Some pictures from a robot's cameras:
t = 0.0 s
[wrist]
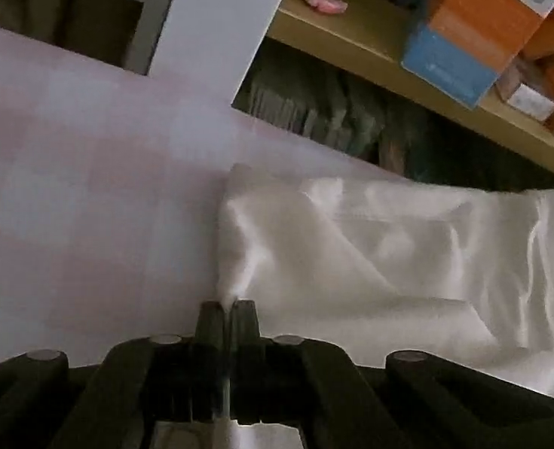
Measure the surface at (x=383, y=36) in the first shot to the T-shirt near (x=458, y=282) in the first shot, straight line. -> 116 mm
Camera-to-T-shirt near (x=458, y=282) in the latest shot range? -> 223 mm
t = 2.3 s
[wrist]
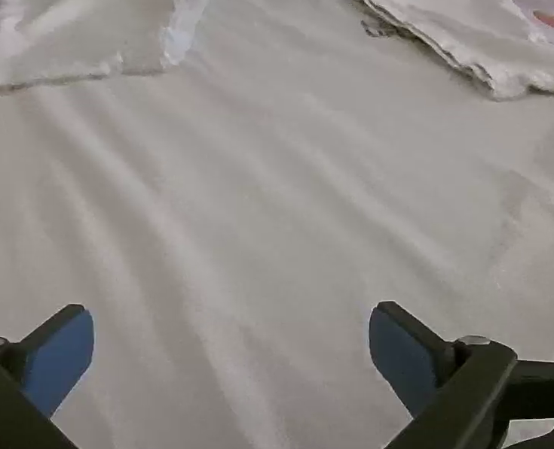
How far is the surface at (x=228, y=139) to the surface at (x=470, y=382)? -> 243 mm
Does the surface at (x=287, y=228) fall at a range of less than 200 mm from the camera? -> no
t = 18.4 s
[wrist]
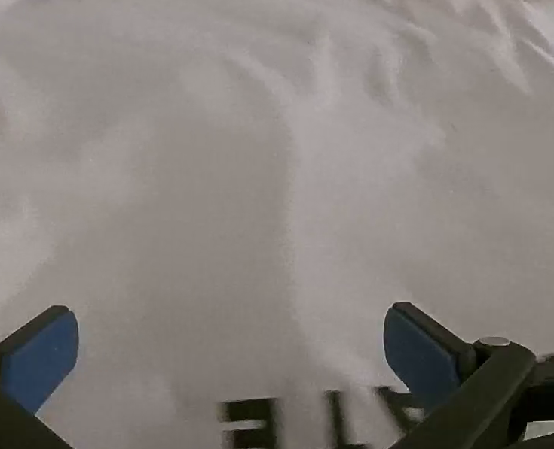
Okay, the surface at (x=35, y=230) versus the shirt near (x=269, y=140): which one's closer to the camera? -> the surface at (x=35, y=230)
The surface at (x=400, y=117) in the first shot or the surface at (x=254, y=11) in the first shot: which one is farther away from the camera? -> the surface at (x=400, y=117) in the first shot
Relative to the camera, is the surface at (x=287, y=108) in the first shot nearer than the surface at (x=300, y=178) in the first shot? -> no
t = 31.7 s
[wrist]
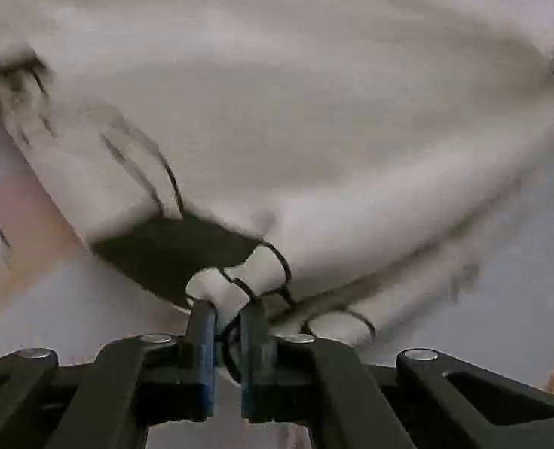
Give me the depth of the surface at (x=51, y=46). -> 264 mm
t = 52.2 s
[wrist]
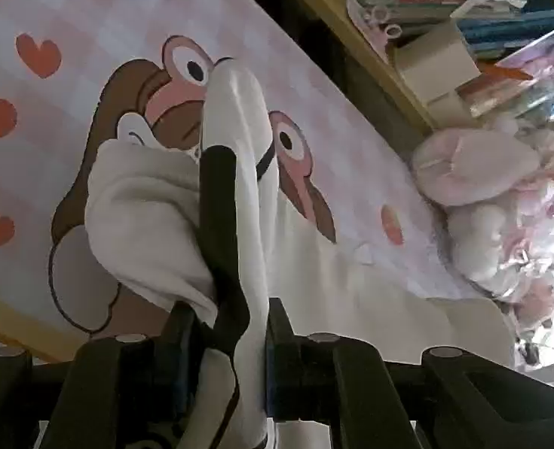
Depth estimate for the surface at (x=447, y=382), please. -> 86 mm
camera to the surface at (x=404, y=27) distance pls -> 542 mm
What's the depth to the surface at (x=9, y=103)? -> 207 mm
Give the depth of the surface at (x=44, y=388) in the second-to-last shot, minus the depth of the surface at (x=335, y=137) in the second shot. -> -240 mm
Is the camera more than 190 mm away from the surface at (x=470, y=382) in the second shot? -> no
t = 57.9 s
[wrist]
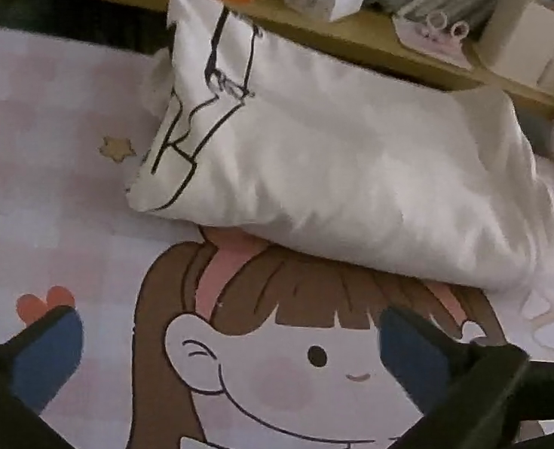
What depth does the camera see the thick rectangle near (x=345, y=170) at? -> 248 mm
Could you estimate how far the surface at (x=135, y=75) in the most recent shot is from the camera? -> 347 mm
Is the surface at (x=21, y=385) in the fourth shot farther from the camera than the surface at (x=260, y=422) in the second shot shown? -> no
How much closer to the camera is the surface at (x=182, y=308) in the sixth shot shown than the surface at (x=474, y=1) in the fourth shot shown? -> 125 mm
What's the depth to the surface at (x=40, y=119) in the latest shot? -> 292 mm
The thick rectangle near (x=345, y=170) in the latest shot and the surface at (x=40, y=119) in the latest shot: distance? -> 172 mm
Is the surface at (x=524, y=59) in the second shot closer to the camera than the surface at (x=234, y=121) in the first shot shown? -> no
